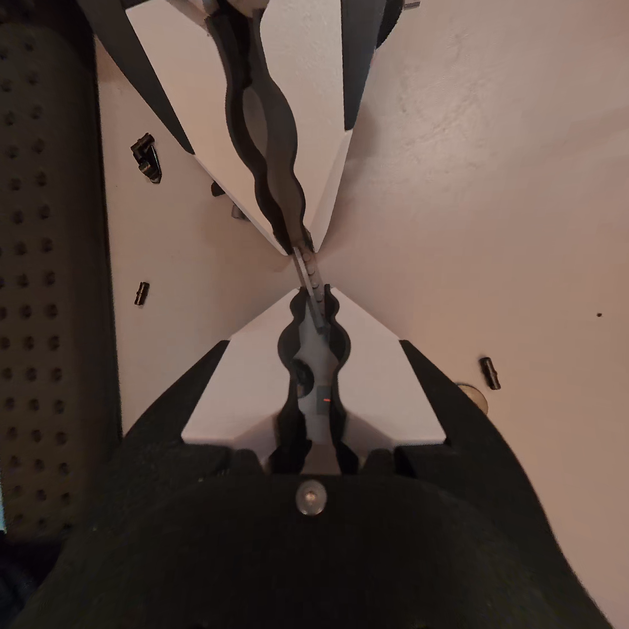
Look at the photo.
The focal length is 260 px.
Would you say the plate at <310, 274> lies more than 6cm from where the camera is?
Yes
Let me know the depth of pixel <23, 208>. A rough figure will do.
Pixel <23, 208> sits about 18cm away.
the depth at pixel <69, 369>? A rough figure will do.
It's about 18cm away.
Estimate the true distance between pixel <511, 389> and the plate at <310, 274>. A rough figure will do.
~12cm
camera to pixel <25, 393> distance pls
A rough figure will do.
I'd say 19cm.
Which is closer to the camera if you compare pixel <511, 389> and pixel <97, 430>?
pixel <511, 389>
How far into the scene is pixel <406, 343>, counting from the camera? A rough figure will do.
It's about 9cm away.
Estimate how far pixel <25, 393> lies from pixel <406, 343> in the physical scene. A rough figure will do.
Roughly 26cm in a straight line.
